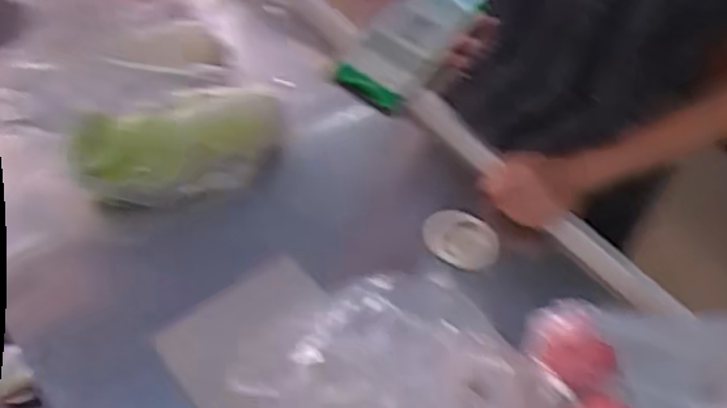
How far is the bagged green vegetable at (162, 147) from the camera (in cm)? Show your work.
Edges: (73, 171), (280, 118)
Actual size: about 24.1 cm
Size in the image = sqrt((280 - 73)^2 + (171 - 118)^2) = 214 px
Focal length: about 760 px
Depth = focal length * actual size / size in the image = 760 * 24.1 / 214 = 85.6 cm
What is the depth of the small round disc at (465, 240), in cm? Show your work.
Edges: (424, 221), (497, 258)
Actual size: about 9.2 cm
Size in the image = sqrt((497 - 424)^2 + (258 - 221)^2) = 82 px
Depth = focal length * actual size / size in the image = 760 * 9.2 / 82 = 85.3 cm
